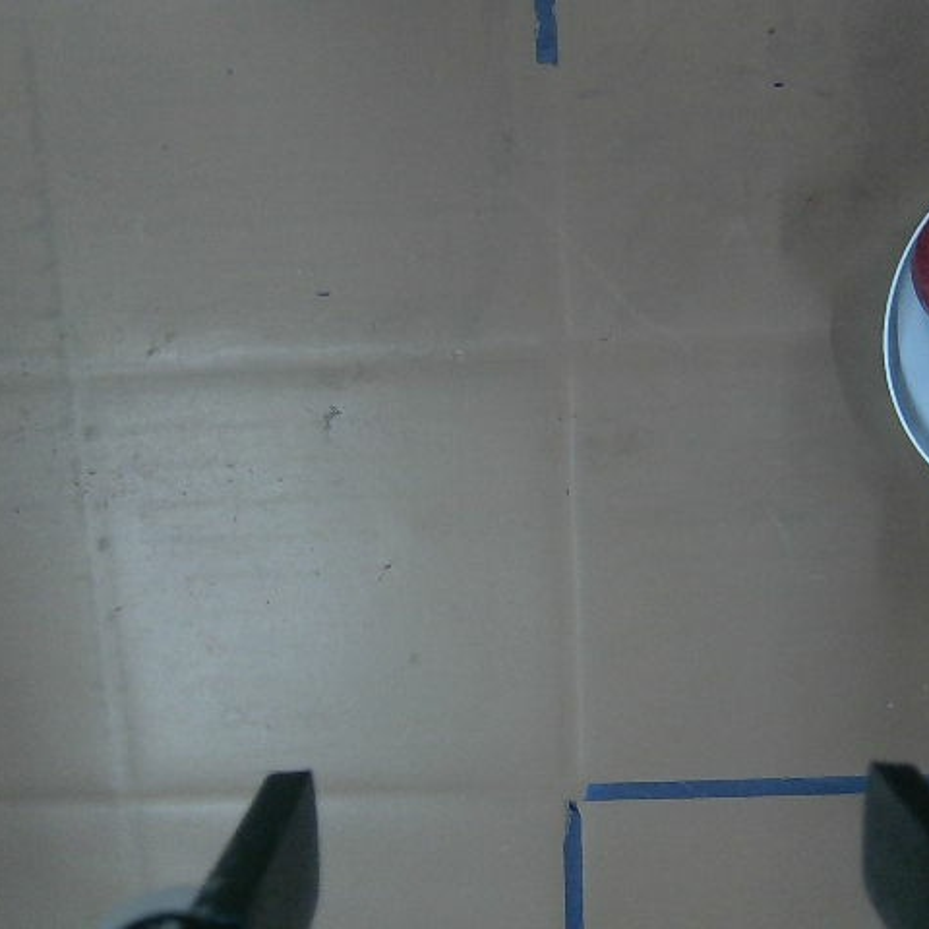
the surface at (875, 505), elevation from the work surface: 0.0 centimetres.
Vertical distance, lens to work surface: 44.8 centimetres.
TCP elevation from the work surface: 29.9 centimetres.
